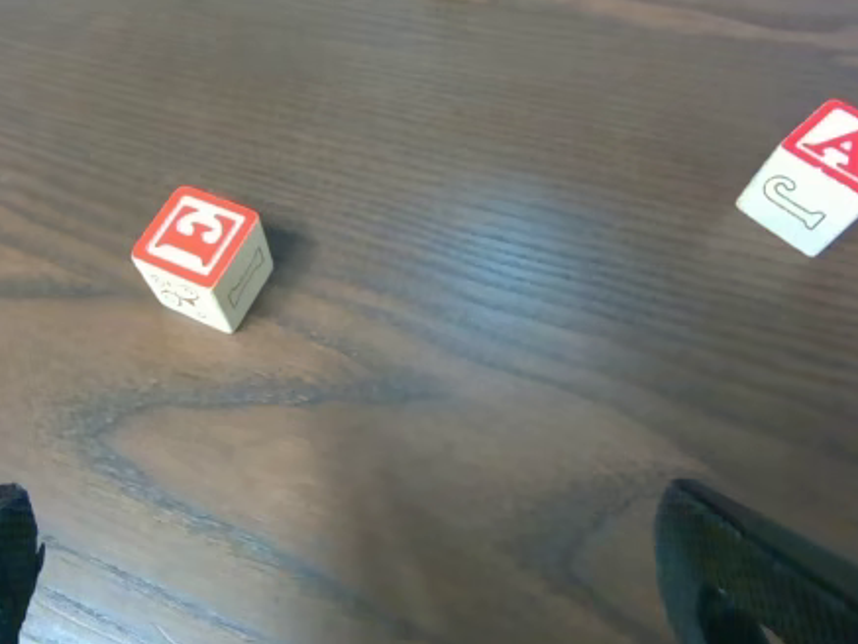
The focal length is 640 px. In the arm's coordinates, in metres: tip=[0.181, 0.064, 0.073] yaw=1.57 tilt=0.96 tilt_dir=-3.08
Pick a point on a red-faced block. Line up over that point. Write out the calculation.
Red-faced block: at (201, 258)
Where the gripper would land: (364, 592)
Error right in the picture ≈ -0.046 m
Error up in the picture ≈ 0.087 m
Picture right, in the arm's axes = (cos(yaw), sin(yaw)) = (cos(1.57), sin(1.57)) = (0.001, 1.000)
Picture up, in the arm's axes = (-sin(yaw), cos(yaw)) = (-1.000, 0.001)
Move = error right × picture right + error up × picture up = -0.046 × (0.001, 1.000) + 0.087 × (-1.000, 0.001) = (-0.087, -0.046) m
Target = tip + move = (0.181, 0.064) + (-0.087, -0.046) = (0.094, 0.018) m
Length of the move = √((-0.087)² + (-0.046)²) = 0.098 m
Lined up already (within 0.02 m)? 0.098 ≥ 0.02, so no
